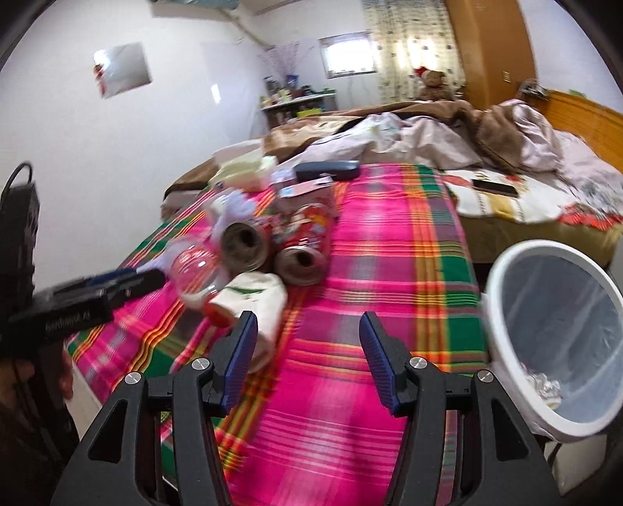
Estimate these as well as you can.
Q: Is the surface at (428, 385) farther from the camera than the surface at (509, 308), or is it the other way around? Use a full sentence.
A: Of the surface at (428, 385) and the surface at (509, 308), the one with the larger depth is the surface at (509, 308).
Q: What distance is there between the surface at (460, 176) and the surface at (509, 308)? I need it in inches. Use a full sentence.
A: Measured in 3D, the distance from the surface at (460, 176) to the surface at (509, 308) is 22.1 inches.
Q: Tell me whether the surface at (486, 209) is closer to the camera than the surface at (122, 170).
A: yes
